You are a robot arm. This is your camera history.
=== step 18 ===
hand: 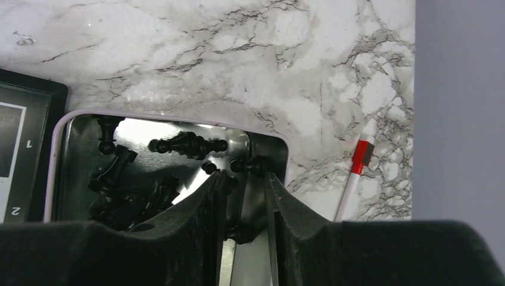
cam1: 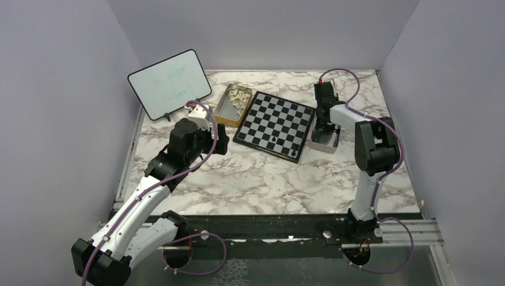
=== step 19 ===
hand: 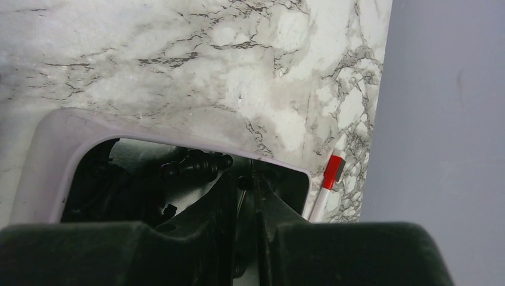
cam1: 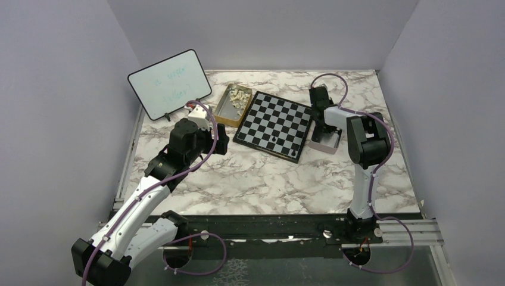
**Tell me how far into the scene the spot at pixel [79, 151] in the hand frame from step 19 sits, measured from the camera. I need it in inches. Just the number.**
2.9

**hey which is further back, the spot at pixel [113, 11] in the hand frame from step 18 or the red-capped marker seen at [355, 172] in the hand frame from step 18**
red-capped marker seen at [355, 172] in the hand frame from step 18

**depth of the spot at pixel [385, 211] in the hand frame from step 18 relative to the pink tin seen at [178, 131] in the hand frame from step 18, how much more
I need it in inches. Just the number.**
5.7

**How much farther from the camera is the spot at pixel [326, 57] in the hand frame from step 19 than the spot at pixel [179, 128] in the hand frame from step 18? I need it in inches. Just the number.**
2.2

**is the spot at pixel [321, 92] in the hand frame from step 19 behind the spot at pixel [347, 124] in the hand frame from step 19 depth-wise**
no

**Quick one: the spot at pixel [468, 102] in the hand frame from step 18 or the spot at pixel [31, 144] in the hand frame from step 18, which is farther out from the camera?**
spot at pixel [468, 102] in the hand frame from step 18

